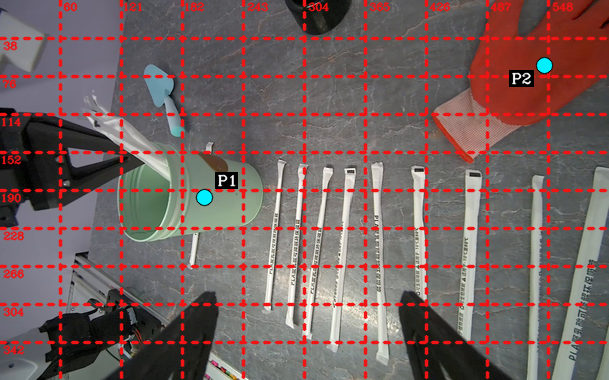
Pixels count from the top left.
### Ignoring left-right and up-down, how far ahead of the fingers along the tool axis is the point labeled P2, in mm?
Around 177 mm.

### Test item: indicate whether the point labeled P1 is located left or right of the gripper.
Left.

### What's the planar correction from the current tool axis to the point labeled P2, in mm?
Right: 234 mm; up: 92 mm.

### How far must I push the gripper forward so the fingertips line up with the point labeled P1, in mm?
Around 159 mm.

